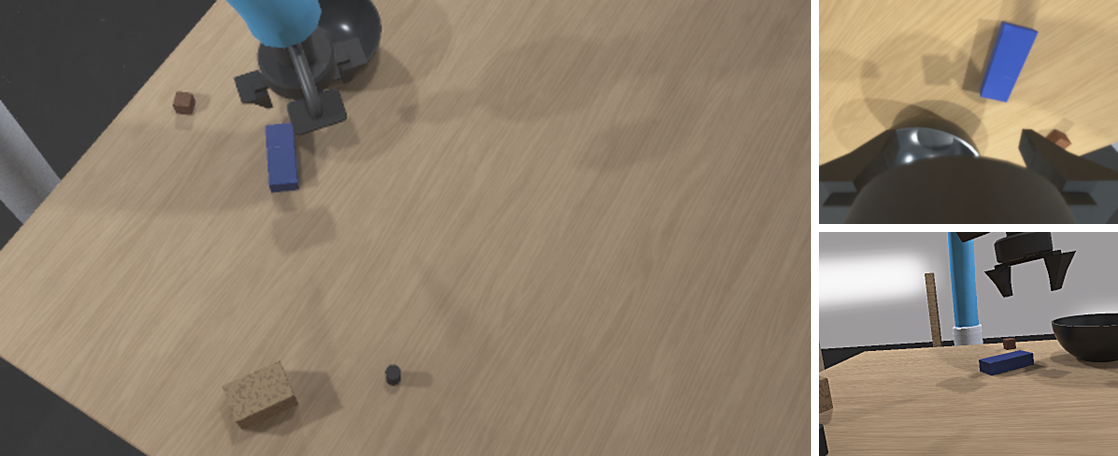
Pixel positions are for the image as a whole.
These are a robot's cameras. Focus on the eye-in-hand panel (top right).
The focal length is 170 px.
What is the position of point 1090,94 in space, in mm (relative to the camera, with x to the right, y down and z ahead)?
(161, -23, 234)

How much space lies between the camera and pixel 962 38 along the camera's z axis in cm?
19.2

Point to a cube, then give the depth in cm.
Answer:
[1058,139], 25.5 cm

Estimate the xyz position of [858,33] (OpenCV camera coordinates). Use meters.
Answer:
(-0.130, -0.093, 0.188)

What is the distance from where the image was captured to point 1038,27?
0.185 metres

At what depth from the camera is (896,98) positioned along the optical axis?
0.790ft

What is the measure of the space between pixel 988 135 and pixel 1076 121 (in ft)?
0.427

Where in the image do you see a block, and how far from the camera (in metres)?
(1006, 60), 0.186 metres

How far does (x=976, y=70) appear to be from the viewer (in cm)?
21.5

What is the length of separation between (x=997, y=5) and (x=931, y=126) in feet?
0.481

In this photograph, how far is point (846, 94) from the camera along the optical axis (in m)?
0.238

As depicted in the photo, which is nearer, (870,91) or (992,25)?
(992,25)

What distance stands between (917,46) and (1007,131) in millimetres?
181

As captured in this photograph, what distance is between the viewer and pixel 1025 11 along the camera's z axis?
17.7 centimetres

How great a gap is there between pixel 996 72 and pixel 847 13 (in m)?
0.180

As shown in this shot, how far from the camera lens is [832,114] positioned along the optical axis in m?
0.259

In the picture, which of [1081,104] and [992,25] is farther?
[1081,104]

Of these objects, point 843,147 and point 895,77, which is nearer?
point 895,77

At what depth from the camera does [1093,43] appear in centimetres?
19.5
